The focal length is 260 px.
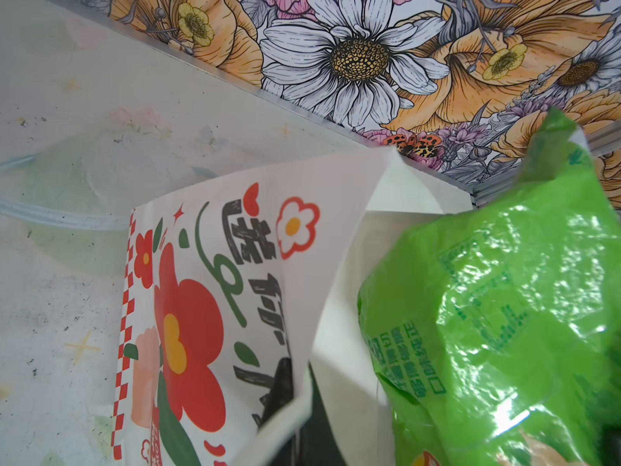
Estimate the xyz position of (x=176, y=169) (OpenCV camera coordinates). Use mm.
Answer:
(-202, -90, 378)

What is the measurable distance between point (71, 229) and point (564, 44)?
77.9cm

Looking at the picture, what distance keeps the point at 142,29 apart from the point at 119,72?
11.7 centimetres

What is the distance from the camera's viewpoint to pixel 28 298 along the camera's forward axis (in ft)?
0.854

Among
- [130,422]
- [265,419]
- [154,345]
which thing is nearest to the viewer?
[265,419]

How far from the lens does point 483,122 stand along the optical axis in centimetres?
60.0

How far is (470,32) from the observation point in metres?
0.434

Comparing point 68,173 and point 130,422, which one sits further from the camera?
point 68,173

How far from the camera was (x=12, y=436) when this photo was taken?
23.1cm

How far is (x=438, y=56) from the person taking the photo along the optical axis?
467mm

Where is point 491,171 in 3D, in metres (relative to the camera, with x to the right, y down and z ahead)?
(0.503, -0.163, 0.761)

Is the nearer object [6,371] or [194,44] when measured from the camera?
[6,371]

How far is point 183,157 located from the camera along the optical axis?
0.388 meters

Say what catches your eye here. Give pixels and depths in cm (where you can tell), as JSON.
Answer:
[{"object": "paper", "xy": [214, 282], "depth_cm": 12.5}, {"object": "packet", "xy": [516, 302]}]

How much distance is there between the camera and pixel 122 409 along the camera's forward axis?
0.248 m

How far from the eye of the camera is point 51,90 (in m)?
0.323

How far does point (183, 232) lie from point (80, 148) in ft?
1.014

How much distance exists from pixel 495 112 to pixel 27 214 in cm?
80.7
